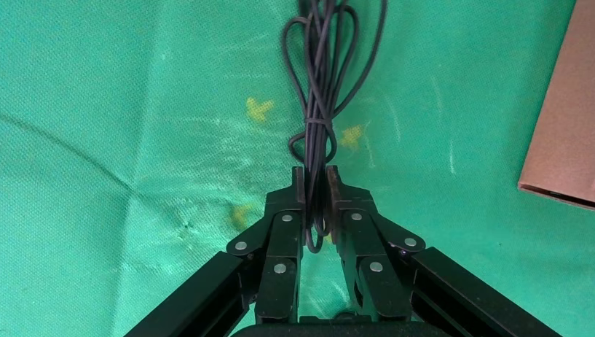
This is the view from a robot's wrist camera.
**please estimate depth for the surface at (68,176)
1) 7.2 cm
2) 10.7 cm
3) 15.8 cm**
3)

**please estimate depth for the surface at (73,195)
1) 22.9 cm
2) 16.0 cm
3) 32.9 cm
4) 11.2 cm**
2)

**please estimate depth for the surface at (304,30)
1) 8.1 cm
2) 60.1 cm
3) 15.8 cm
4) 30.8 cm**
3)

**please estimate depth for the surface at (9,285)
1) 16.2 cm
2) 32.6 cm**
1)

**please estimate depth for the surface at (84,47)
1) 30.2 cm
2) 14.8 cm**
2)

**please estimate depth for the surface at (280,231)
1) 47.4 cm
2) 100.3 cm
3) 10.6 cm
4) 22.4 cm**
3)

